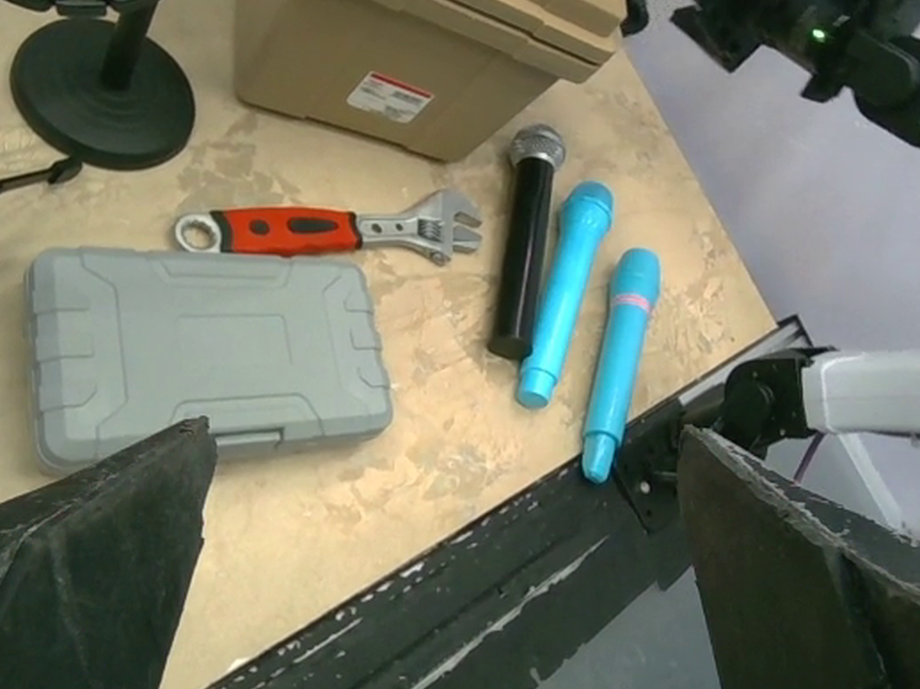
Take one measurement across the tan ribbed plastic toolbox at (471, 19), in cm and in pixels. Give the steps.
Physical span ≈ 26.8 cm
Opposite edges: (237, 19), (620, 19)
Span in the image = 620 - 237 = 383 px
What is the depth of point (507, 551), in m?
0.539
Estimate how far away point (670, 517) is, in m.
0.636
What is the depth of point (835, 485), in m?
0.821
